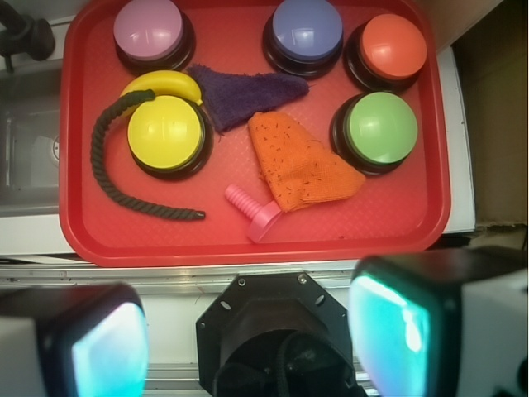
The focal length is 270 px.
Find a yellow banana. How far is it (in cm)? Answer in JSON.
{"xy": [161, 81], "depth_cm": 26.5}
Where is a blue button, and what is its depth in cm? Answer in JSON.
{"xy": [305, 30], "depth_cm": 26.3}
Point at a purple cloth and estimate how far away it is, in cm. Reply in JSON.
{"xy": [240, 91], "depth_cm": 27.8}
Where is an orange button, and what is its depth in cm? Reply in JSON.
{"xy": [393, 45], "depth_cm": 26.7}
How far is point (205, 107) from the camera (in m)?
0.279
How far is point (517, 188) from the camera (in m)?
0.260
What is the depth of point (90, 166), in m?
0.287
